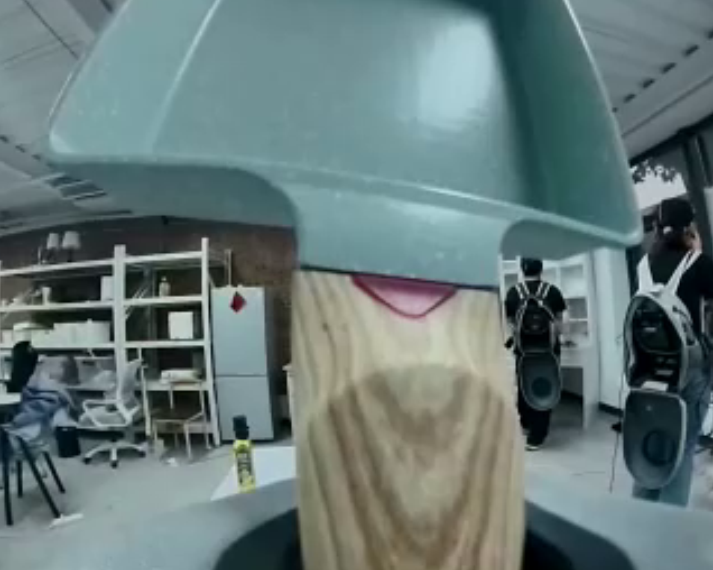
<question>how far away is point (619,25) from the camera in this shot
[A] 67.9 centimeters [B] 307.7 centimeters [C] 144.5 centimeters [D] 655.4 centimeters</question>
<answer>[C]</answer>
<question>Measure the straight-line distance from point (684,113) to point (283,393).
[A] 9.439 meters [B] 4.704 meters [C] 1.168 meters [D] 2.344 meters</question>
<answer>[B]</answer>
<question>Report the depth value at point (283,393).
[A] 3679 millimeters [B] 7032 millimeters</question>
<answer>[A]</answer>
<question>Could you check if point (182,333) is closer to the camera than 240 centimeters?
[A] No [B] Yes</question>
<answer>[A]</answer>
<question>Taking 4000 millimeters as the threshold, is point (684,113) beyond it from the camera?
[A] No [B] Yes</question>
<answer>[A]</answer>
